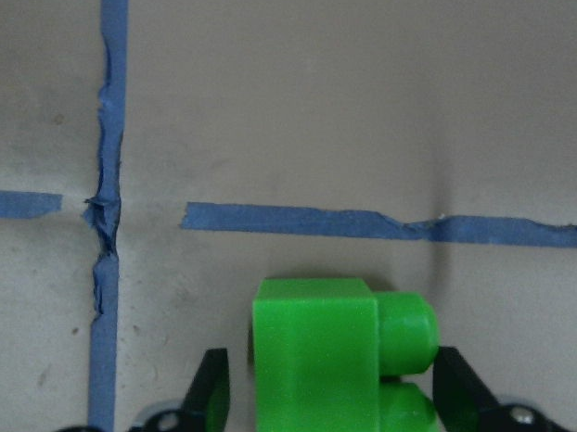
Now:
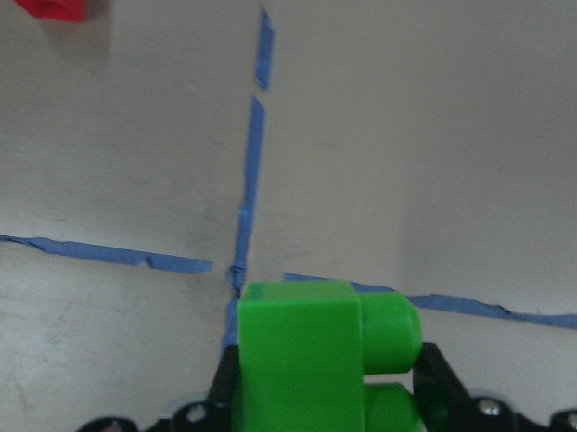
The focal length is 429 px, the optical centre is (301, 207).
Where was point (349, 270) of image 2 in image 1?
[300, 187]
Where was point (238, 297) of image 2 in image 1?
[112, 250]
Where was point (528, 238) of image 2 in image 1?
out of view
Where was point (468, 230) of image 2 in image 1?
[506, 97]
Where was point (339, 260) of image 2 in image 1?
[282, 172]
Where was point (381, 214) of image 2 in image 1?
[349, 83]
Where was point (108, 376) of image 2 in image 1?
out of view
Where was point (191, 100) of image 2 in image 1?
out of view
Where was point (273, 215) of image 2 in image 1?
[157, 103]
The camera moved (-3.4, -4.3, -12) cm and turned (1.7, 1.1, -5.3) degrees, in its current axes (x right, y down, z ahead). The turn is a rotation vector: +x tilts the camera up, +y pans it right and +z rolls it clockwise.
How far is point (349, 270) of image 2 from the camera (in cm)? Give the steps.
Same point in image 1: (300, 187)
Lens distortion: small
With the camera's turn undone = (300, 187) rotated by (-1.7, -1.1, 5.3) degrees = (293, 199)
Shift in y = 199 - 270 = -71 px
Pixels from centre = 199 - 207 = -8 px
Depth = (focal length * move down - pixels from centre * move ahead) / shift = (429 * (-4.3) - (-8) * (-12)) / (-71) = (-1844.7 - 96) / (-71) = -1940.7 / (-71) = 27.3 cm
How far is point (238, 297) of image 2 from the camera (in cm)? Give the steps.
Same point in image 1: (112, 250)
Lens distortion: small
With the camera's turn undone = (112, 250) rotated by (-1.7, -1.1, 5.3) degrees = (98, 245)
Shift in x = 98 - 238 = -140 px
Pixels from centre = 98 - 301 = -203 px
Depth = (focal length * move right - pixels from centre * move ahead) / shift = (429 * (-3.4) - (-203) * (-12)) / (-140) = (-1458.6 - 2436) / (-140) = -3894.6 / (-140) = 27.8 cm
